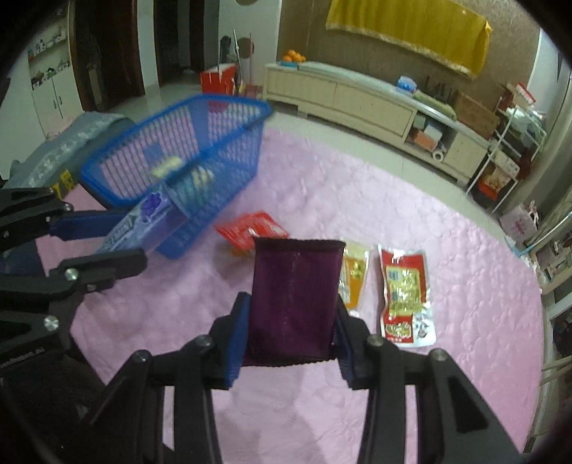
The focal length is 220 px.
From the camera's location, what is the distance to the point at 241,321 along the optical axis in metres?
0.094

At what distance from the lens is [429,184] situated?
3.931 feet

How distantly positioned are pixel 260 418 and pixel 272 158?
1.373ft

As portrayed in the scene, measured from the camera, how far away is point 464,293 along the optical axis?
266 mm

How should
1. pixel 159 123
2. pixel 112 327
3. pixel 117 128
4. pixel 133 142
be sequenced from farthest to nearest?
pixel 117 128, pixel 159 123, pixel 133 142, pixel 112 327

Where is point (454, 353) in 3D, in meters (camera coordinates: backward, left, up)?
(-0.208, -0.236, -0.166)

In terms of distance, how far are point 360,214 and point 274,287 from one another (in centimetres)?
27.8

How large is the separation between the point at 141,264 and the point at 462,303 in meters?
0.402

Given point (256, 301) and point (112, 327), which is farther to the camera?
point (112, 327)

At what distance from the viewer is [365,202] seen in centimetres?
36.8

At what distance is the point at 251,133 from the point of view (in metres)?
0.270

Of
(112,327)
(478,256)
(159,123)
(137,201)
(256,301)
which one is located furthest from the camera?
(478,256)

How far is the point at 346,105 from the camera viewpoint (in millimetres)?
1332

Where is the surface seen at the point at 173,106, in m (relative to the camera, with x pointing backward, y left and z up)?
(-0.296, 0.188, 0.212)

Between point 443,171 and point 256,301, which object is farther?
point 443,171

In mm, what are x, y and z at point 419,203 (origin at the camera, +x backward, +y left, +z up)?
(-387, -266, 60)

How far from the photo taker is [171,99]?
5.921ft

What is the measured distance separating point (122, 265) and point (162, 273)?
180 mm

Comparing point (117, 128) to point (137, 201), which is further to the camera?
point (117, 128)

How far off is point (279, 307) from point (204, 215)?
0.215 meters

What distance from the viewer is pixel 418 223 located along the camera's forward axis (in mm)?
353

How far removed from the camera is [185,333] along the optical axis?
213mm

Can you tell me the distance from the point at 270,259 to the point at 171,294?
19.0cm
